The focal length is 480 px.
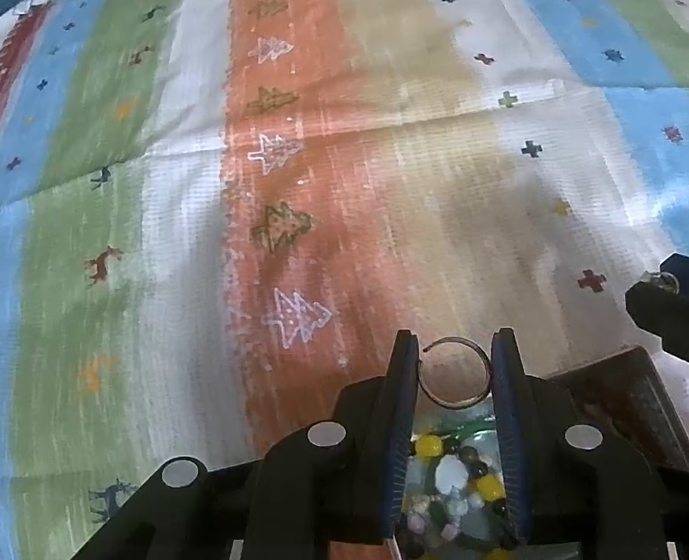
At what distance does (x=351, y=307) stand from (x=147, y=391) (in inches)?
5.42

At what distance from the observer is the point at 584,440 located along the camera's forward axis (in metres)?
0.07

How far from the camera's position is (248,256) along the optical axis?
309 millimetres

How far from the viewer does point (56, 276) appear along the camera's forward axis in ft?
1.04

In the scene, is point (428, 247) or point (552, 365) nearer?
point (552, 365)

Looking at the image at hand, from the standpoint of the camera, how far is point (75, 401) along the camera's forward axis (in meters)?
0.27

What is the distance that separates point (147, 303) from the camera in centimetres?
29.9

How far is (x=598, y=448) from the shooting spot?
7.0cm

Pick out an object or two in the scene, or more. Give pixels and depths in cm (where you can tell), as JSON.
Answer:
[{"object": "striped multicoloured cloth", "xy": [367, 121], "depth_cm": 35.7}, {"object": "thin metal ring", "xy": [452, 372]}]

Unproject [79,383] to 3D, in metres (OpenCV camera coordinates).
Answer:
(-0.177, 0.070, 0.277)

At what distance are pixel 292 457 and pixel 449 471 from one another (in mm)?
178

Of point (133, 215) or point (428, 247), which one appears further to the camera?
point (133, 215)

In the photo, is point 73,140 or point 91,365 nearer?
point 91,365

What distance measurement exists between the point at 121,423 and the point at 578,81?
0.44 metres

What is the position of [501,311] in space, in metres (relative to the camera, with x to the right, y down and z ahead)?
(0.094, 0.020, 0.281)

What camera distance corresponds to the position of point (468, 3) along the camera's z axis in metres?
0.42

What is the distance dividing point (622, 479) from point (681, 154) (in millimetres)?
374

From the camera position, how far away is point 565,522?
0.06 m
